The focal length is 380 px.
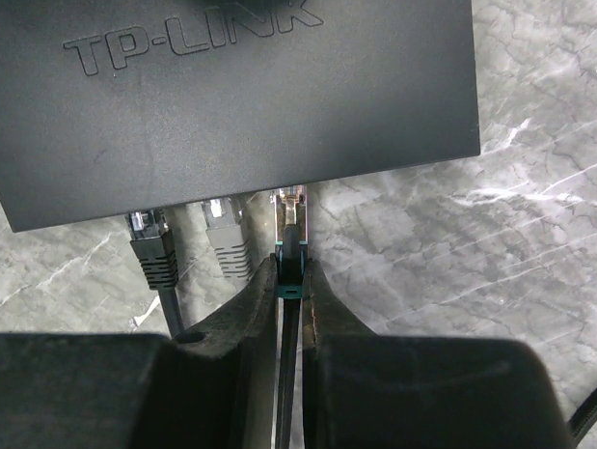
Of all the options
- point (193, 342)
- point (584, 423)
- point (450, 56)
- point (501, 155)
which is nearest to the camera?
point (193, 342)

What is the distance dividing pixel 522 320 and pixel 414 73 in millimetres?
110

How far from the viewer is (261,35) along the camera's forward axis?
0.108m

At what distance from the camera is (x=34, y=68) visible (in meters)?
0.117

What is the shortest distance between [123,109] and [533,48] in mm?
135

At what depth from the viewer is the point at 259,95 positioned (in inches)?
4.43

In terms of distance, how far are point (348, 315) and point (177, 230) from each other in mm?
91

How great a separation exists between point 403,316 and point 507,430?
131 mm

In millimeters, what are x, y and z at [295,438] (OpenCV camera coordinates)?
(-1, 100, 176)

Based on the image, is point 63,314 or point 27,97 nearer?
point 27,97

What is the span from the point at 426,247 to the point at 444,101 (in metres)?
0.059

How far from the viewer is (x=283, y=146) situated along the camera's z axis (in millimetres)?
116

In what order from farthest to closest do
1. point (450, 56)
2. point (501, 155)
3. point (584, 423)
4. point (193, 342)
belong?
point (584, 423)
point (501, 155)
point (450, 56)
point (193, 342)

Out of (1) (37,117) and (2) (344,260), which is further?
(2) (344,260)

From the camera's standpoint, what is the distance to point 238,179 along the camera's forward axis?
0.396ft

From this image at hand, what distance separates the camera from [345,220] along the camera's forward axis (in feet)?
0.481

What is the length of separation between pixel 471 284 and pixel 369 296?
0.132 ft

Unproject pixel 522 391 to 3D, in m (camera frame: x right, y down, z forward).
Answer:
(0.019, 0.014, 0.031)

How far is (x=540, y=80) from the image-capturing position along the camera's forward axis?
126 millimetres

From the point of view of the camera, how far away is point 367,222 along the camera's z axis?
0.479 feet

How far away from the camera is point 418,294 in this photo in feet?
0.500

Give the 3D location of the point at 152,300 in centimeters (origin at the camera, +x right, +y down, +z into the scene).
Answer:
(-6.3, 3.3, 16.5)
